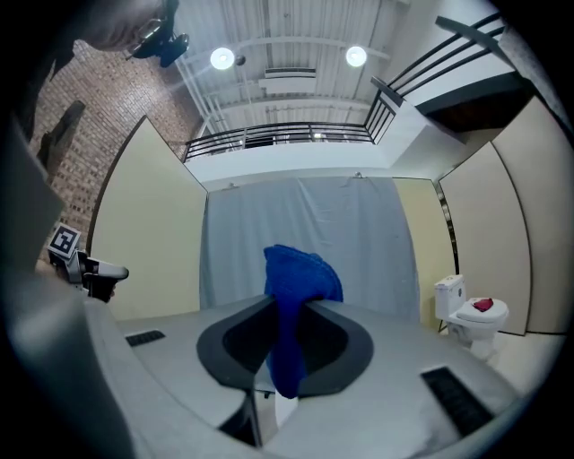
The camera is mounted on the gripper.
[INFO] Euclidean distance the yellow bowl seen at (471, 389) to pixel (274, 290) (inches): Yellow bowl not visible.
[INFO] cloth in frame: Yep.
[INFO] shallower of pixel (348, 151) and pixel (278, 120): pixel (348, 151)
